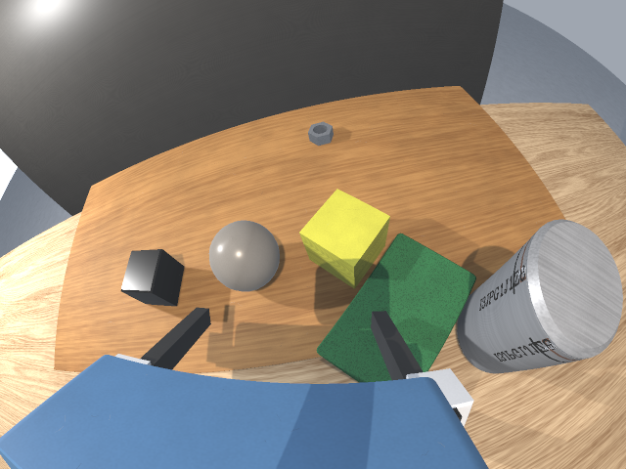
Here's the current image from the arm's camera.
Q1. Out of the sponge near column 412, row 304 and pixel column 460, row 8, which one is the farther away? Reply in plain English.
A1. That would be pixel column 460, row 8.

Q2. How far is the can near column 544, row 304 away from the sponge near column 412, row 304? Reply in plain English.
A2. Close to 10 centimetres.

Q3. Estimate the real-world distance between the nut near column 319, row 129 and the block near column 345, row 236. Reply in plain English.
A3. Looks like 18 centimetres.

Q4. Is the can near column 544, row 304 at a shallower depth than the block near column 345, row 236?
A4. yep

